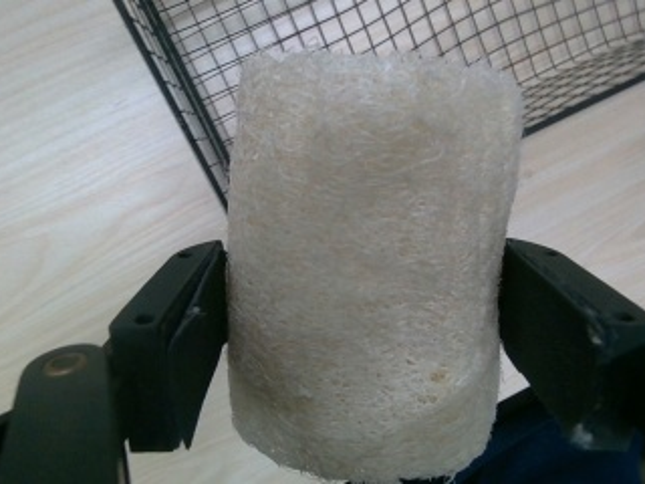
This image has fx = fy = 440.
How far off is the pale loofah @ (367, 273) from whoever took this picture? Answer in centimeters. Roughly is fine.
It's 8cm away.

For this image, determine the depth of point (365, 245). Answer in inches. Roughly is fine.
3in.

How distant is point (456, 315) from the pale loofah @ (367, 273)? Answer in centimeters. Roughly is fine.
Looks like 2cm.

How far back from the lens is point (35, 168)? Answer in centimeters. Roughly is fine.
Approximately 25cm.

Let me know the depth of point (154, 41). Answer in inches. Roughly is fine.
Point (154, 41) sits about 10in away.

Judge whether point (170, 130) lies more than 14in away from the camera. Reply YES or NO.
NO

